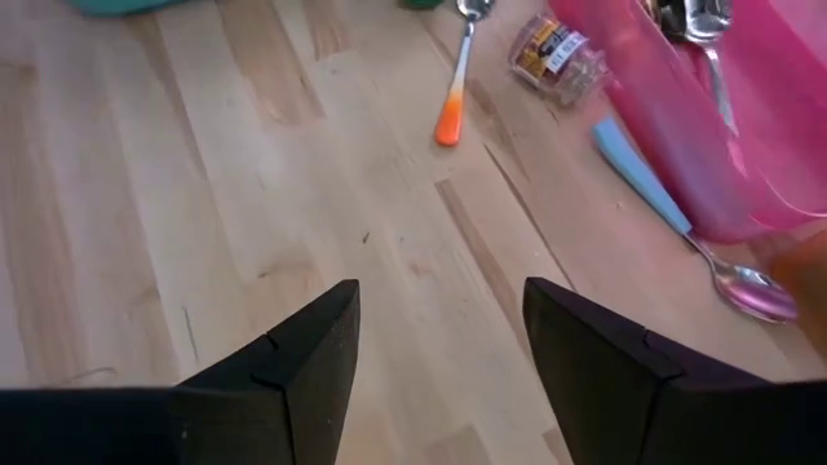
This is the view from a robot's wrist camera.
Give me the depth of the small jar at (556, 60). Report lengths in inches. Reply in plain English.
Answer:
Seen from the camera, the small jar at (556, 60) lies at a depth of 10.4 inches.
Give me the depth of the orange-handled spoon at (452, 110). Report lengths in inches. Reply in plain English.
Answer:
Seen from the camera, the orange-handled spoon at (452, 110) lies at a depth of 11.4 inches.
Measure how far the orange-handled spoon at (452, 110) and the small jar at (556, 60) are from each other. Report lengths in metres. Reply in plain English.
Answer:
The real-world distance between the orange-handled spoon at (452, 110) and the small jar at (556, 60) is approximately 0.072 metres.
